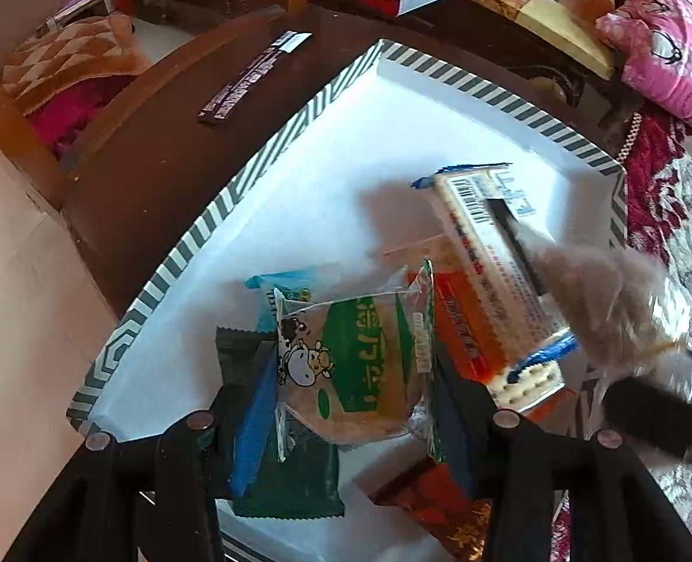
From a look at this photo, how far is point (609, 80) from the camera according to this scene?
0.35 meters

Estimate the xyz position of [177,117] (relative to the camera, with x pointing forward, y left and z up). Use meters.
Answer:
(0.238, 0.133, 0.126)

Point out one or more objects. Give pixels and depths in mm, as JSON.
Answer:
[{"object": "dark brown round table", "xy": [131, 179], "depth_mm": 216}]

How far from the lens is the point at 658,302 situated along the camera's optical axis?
9.4 centimetres

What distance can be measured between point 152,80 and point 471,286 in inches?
12.23

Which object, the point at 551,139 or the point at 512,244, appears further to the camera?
the point at 551,139

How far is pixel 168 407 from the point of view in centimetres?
16.0

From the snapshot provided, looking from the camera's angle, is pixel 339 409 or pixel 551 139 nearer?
pixel 339 409

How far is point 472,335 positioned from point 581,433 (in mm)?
82

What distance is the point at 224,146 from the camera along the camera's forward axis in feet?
0.76

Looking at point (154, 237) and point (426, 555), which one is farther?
point (154, 237)

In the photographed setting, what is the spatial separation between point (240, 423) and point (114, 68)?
69.1 cm

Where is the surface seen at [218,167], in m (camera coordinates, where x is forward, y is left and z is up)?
(0.224, 0.087, 0.076)

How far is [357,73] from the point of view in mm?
233

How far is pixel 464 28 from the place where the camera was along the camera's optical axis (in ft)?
1.46

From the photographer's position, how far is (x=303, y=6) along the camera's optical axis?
312 millimetres

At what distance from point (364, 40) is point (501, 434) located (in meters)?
0.35

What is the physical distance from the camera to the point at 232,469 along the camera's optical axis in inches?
2.69
